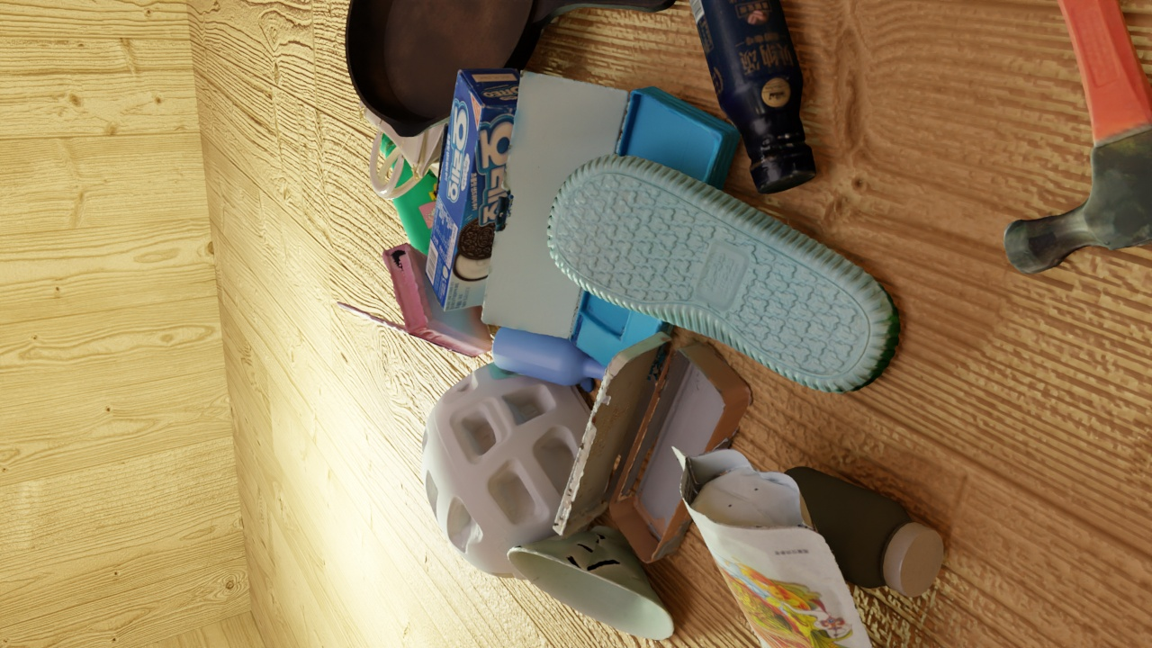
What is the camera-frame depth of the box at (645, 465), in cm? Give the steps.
Edges: (665, 333), (573, 534)
Physical size across the view ≈ 18.7 cm
Apparent size = √((665 - 573)² + (534 - 333)²) = 221 px
Focal length ≈ 830 px
Distance from the camera = focal length · physical size / apparent size = 830 · 18.7 / 221 = 70.2 cm
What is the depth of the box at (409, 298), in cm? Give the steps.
Edges: (340, 301), (477, 356)
Physical size across the view ≈ 16.1 cm
Apparent size = √((477 - 340)² + (356 - 301)²) = 148 px
Distance from the camera = focal length · physical size / apparent size = 830 · 16.1 / 148 = 90.3 cm
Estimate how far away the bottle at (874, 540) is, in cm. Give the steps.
Edges: (785, 473), (940, 536)
Physical size across the view ≈ 11.0 cm
Apparent size = √((940 - 785)² + (536 - 473)²) = 167 px
Distance from the camera = focal length · physical size / apparent size = 830 · 11.0 / 167 = 54.7 cm
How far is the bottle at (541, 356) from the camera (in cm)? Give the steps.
Edges: (492, 344), (604, 372)
Physical size across the view ≈ 11.1 cm
Apparent size = √((604 - 492)² + (372 - 344)²) = 115 px
Distance from the camera = focal length · physical size / apparent size = 830 · 11.1 / 115 = 80.1 cm
